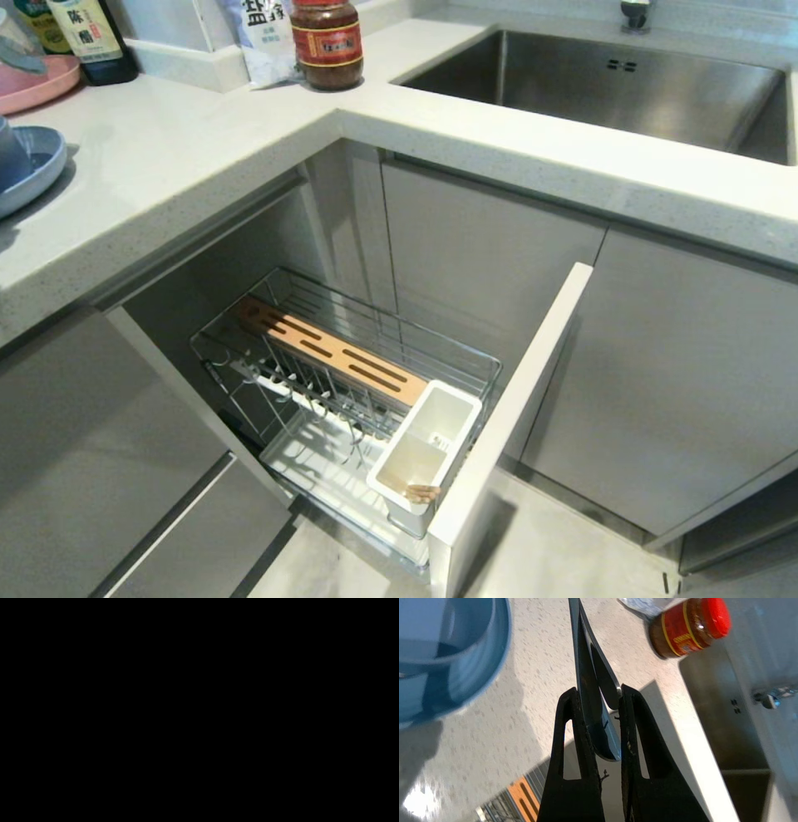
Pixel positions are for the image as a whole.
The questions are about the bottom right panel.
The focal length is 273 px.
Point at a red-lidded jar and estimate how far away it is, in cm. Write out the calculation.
Pixel: (689, 623)
Endpoints: (679, 603), (700, 650)
Span in pixels = √((700 − 679)² + (650 − 603)²) = 51 px
Actual span ≈ 7.9 cm
Depth = focal length × actual span / span in pixels = 273 × 7.9 / 51 = 42.3 cm
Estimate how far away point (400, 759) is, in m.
0.177
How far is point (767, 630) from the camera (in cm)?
79.4
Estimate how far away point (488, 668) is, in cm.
22.0
